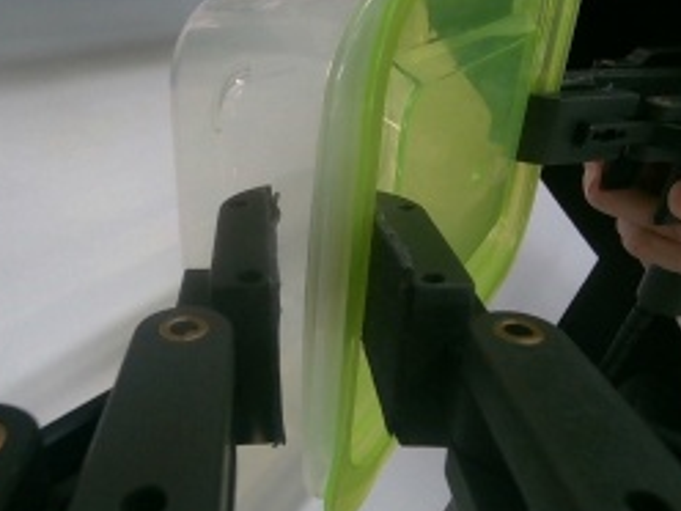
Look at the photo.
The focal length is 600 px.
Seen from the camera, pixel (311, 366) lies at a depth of 10.6 centimetres.
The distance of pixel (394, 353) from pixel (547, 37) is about 14.5 centimetres.
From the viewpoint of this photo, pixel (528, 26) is 18.5 centimetres away.
